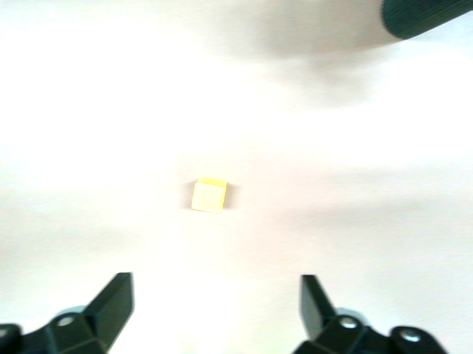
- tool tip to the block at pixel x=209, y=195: 36.2 centimeters
